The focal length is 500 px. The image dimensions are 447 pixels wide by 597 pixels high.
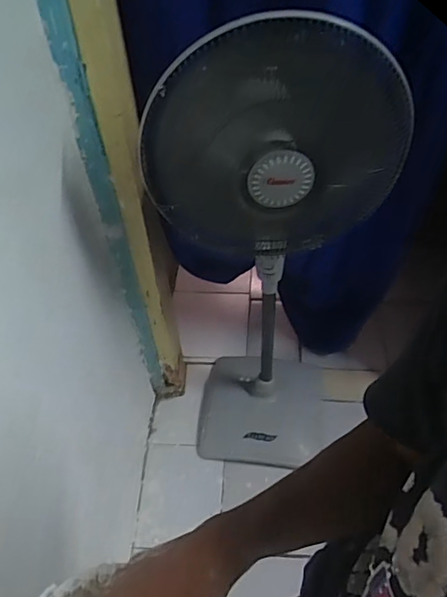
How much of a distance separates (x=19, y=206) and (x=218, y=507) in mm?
903

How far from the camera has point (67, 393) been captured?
1.32 meters

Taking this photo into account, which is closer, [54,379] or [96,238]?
[96,238]

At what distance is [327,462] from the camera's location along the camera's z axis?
0.46 m

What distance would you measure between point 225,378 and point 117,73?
1036 mm

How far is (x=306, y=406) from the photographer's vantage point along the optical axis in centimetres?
155.5

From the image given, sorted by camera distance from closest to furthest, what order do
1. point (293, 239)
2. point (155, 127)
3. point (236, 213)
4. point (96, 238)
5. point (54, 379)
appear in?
point (155, 127) < point (236, 213) < point (293, 239) < point (96, 238) < point (54, 379)

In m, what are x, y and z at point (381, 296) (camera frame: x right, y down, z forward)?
(0.497, -0.005, 1.582)

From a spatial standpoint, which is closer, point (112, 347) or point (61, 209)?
point (61, 209)

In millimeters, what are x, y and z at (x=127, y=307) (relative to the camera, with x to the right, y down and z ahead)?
(-249, 24, 1318)

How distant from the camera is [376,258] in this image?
1431 mm

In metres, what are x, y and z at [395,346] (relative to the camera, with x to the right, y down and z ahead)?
(0.624, 0.175, 1.817)

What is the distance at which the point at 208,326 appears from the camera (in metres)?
1.90

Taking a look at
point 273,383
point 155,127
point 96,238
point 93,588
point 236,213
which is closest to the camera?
point 93,588

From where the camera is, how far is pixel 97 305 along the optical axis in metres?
1.26

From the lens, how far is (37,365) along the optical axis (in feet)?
4.13

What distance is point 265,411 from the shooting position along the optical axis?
150.6 cm

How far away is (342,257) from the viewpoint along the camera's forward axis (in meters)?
1.38

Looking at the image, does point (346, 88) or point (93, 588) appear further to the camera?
point (346, 88)

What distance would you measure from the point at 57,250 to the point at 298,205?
0.56 meters

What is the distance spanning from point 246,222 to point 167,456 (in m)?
0.88

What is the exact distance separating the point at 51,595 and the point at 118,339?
94.4 cm

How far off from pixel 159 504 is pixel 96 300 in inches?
22.91
